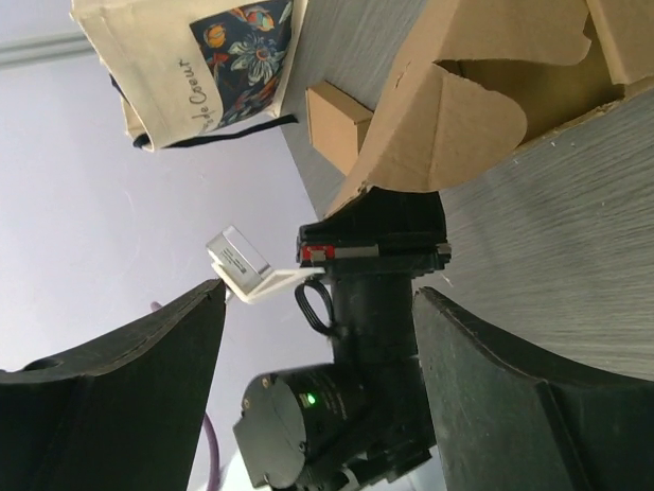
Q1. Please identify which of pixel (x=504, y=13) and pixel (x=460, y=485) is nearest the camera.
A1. Pixel (x=460, y=485)

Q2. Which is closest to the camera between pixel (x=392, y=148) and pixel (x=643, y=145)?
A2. Pixel (x=392, y=148)

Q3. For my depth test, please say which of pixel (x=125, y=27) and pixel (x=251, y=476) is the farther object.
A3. Pixel (x=125, y=27)

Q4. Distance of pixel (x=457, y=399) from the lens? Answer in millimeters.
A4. 104 mm

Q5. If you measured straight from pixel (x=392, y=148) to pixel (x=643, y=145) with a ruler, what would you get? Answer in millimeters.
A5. 145 mm

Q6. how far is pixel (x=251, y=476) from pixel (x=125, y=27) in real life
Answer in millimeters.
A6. 450 mm

